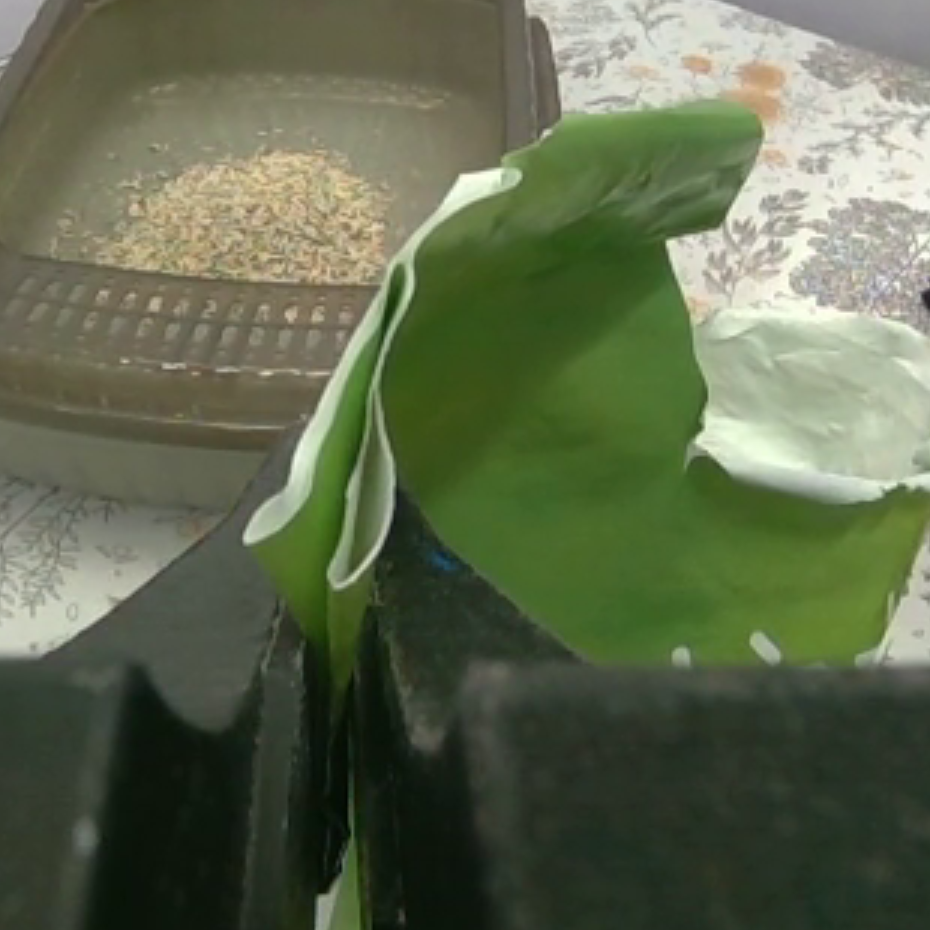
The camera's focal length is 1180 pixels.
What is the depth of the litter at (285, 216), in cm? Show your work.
Actual size: about 13.1 cm
Opposite edges: (127, 216), (385, 216)
Size in the image = 385 - 127 = 258 px
Distance from the camera = focal length * actual size / size in the image = 1180 * 13.1 / 258 = 59.9 cm
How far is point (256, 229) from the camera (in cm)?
57.9
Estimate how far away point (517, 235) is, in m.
0.144
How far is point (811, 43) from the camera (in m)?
0.743
